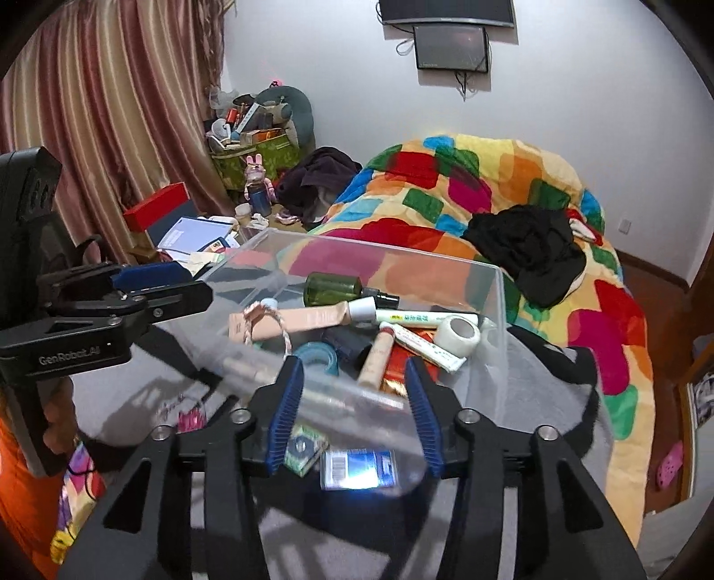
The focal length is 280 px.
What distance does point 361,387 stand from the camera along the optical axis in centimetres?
14.2

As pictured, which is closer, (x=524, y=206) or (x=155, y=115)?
(x=524, y=206)

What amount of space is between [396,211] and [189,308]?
0.57 meters

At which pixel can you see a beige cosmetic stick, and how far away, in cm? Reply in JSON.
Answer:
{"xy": [377, 357], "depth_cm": 20.1}

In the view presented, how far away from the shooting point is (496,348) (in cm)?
16.3

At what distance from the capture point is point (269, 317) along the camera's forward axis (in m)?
0.25

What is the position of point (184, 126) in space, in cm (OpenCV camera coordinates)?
(-110.0, -112.4, 132.7)

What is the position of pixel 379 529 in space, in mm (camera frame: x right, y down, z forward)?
(18, 149, 129)

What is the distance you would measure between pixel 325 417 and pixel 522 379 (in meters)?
0.17

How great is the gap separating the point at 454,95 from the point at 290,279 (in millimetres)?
1547

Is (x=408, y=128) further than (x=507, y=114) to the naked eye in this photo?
Yes

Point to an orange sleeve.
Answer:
(18, 482)

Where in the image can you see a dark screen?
[451, 45]

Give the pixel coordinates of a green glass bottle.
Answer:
(335, 290)

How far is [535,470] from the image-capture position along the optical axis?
51 mm

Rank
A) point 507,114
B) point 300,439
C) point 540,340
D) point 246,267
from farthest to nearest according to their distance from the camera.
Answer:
point 507,114, point 246,267, point 540,340, point 300,439

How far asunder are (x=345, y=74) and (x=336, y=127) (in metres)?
0.39

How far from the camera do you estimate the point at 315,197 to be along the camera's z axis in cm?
97.7

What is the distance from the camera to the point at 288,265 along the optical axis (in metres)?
0.33

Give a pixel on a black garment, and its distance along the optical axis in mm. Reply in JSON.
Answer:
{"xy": [531, 250], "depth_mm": 510}

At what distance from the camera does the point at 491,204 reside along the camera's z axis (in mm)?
695

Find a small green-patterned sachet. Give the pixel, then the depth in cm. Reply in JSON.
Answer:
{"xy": [304, 451], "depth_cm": 16.8}

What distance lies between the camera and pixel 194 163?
4.900 ft
